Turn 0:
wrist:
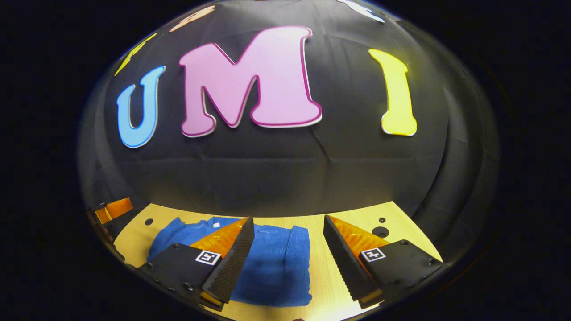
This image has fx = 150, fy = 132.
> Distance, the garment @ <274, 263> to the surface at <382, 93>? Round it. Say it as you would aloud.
Twenty-one inches.
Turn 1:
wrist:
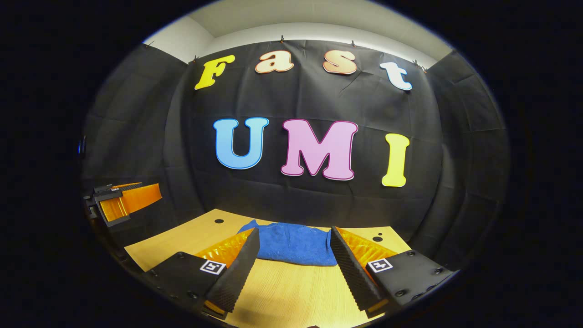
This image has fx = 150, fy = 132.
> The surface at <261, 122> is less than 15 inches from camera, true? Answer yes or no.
No.
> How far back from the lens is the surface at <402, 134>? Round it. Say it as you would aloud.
Twenty-three inches.
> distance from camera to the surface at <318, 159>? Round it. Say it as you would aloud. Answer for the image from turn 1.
Twenty-six inches.
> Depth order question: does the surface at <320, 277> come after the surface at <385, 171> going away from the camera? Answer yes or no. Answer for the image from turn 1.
No.
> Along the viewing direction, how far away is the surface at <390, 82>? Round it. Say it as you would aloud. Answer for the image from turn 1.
Twenty-three inches.
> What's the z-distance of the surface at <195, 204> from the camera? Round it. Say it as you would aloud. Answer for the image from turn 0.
Seventeen inches.
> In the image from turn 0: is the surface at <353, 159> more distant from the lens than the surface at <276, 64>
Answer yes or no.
Yes.
